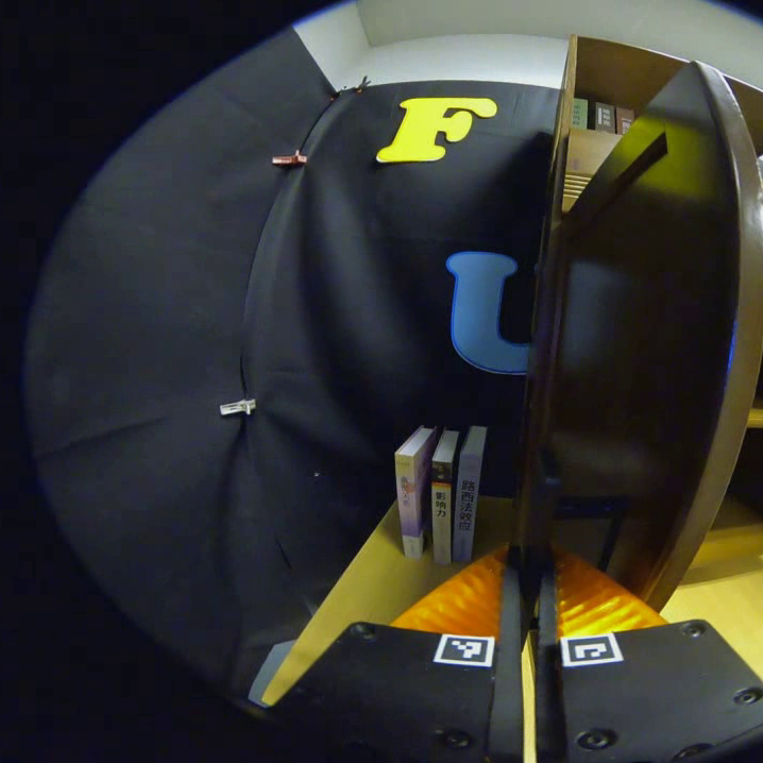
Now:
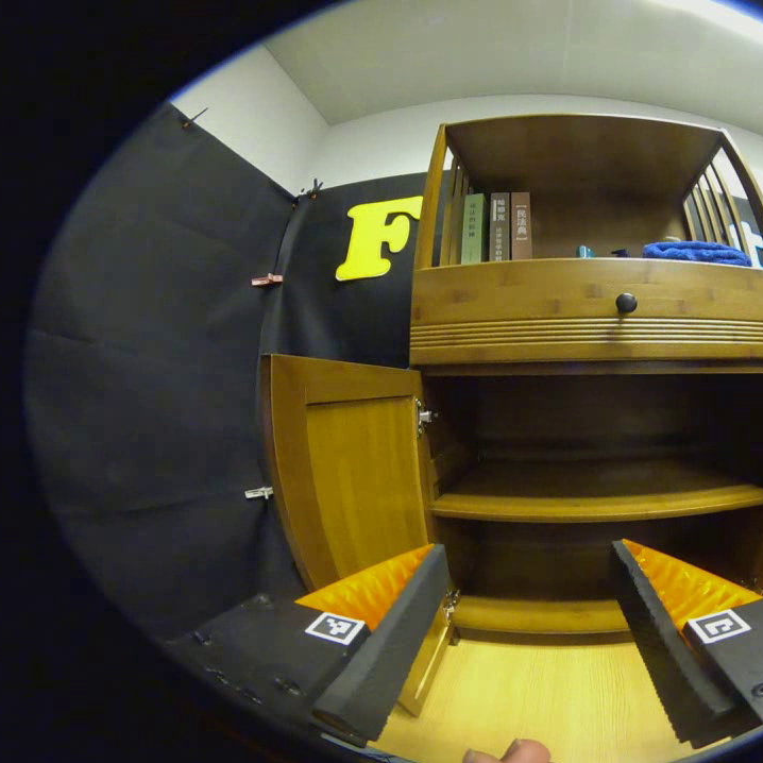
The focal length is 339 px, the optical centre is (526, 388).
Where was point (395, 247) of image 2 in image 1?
[453, 137]
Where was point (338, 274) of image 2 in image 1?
[380, 156]
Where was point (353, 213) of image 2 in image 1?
[407, 104]
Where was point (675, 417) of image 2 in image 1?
hidden
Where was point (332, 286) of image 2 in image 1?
[368, 168]
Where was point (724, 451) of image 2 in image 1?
out of view
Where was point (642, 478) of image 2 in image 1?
hidden
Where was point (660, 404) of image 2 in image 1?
hidden
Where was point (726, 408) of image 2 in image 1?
out of view
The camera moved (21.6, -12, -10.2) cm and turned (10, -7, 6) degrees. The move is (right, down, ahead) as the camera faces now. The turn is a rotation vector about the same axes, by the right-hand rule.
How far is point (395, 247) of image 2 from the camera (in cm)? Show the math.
Match in image 1: (453, 137)
Lens distortion: too large to triangulate
Depth by eye ≈ 86.7 cm
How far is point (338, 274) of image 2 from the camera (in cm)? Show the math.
Match in image 1: (380, 156)
Lens distortion: too large to triangulate
Depth by eye ≈ 85.3 cm
